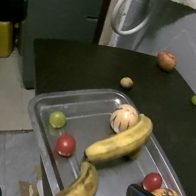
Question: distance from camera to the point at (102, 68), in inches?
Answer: 19.8 inches.

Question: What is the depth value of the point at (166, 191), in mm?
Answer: 241 millimeters.

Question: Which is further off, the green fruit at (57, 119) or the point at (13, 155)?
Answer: The point at (13, 155).

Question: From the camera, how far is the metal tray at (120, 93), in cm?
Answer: 41.8 centimeters.

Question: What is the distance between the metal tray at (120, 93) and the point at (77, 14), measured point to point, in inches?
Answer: 36.0 inches.

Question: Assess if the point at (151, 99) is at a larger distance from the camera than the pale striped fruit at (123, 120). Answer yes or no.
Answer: Yes.

